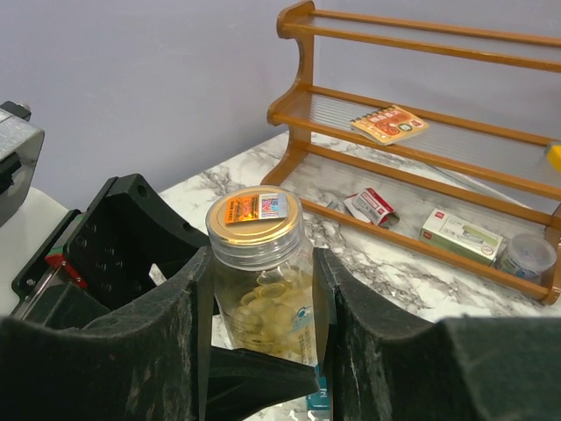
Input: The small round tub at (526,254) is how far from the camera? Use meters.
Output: approximately 0.490 meters
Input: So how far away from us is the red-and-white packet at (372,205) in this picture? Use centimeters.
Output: approximately 58.9 centimeters
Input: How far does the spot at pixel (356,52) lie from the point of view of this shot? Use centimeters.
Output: approximately 74.9 centimeters
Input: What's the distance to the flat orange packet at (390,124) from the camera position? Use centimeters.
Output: approximately 53.7 centimeters
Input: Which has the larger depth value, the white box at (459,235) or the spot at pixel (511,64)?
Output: the white box at (459,235)
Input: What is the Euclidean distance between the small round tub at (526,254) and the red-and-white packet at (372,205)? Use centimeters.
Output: approximately 23.1 centimeters
